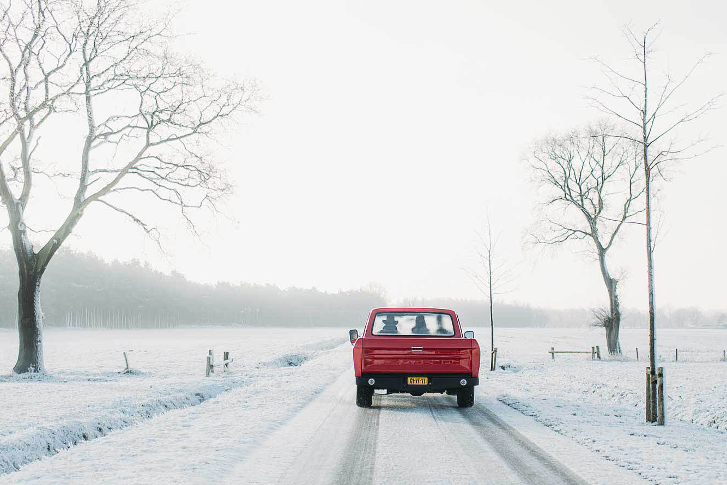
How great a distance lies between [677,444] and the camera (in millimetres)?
7750

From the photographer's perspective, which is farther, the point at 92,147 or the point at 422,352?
the point at 92,147

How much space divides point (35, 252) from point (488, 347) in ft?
103

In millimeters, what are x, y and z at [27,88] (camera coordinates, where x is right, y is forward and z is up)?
(-11074, 19545, 5089)

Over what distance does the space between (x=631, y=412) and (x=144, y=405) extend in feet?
32.3

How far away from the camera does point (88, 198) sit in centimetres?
2034

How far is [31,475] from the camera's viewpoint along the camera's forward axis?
6.48 m

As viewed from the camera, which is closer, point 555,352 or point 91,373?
point 91,373

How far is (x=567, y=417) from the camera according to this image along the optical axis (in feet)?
33.1

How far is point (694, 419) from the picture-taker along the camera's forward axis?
415 inches

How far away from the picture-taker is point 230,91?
70.2 feet

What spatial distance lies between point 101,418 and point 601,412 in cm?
925

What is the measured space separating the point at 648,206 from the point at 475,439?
5.84 metres

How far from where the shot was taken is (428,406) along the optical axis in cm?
1150

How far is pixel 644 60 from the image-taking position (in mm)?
11397

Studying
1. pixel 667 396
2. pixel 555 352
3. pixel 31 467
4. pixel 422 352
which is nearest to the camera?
pixel 31 467

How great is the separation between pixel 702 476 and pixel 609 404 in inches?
269

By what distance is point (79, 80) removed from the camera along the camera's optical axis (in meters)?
19.7

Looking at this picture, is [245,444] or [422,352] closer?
[245,444]

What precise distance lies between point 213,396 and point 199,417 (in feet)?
12.9

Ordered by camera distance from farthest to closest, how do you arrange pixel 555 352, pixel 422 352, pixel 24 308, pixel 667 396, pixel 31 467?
pixel 555 352
pixel 24 308
pixel 667 396
pixel 422 352
pixel 31 467

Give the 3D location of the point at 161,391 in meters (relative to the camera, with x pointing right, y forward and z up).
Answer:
(-4.90, 14.02, -3.63)

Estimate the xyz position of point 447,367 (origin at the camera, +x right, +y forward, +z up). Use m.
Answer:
(1.60, 10.73, -2.37)
